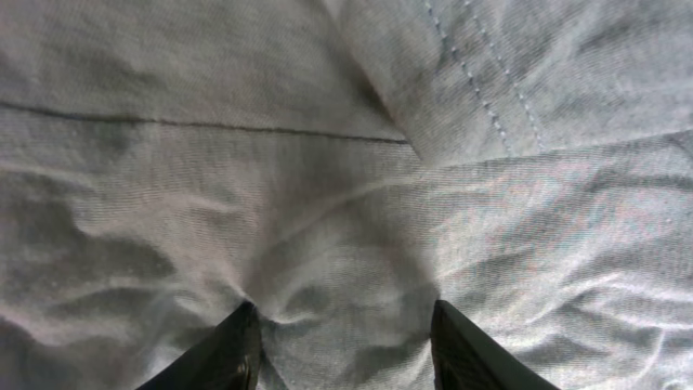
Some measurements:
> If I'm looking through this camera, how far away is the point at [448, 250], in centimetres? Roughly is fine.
10 centimetres
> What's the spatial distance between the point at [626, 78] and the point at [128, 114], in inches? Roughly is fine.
5 inches
